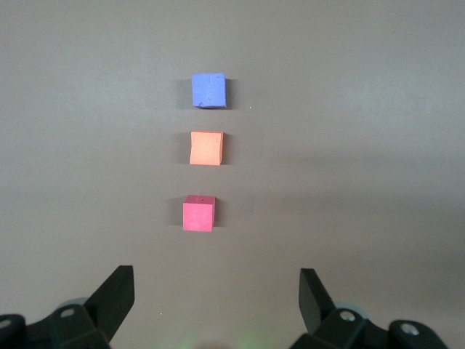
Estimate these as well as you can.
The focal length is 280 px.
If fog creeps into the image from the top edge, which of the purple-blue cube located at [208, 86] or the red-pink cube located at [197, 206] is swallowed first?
The purple-blue cube
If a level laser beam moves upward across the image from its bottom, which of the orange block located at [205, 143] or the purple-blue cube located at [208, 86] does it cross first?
The orange block
